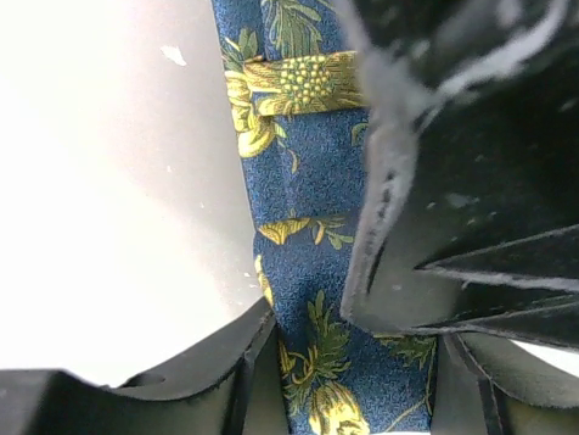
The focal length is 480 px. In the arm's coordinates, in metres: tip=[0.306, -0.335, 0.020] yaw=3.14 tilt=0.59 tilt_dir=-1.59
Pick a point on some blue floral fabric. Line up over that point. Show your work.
Blue floral fabric: at (354, 383)
Spot straight below the gripper: (359, 287)
Error right in the picture ≈ -0.001 m
Error up in the picture ≈ -0.010 m
Picture right, in the arm's axes = (cos(yaw), sin(yaw)) = (cos(3.14), sin(3.14)) = (-1.000, 0.002)
Picture up, in the arm's axes = (-sin(yaw), cos(yaw)) = (-0.002, -1.000)
Move = error right × picture right + error up × picture up = -0.001 × (-1.000, 0.002) + (-0.010) × (-0.002, -1.000) = (0.001, 0.010) m
Goal = tip + move = (0.306, -0.335) + (0.001, 0.010) = (0.307, -0.325) m
Distance to move = √(0.001² + 0.010²) = 0.010 m
Already lined up (within 0.02 m)? 0.010 < 0.02, so yes
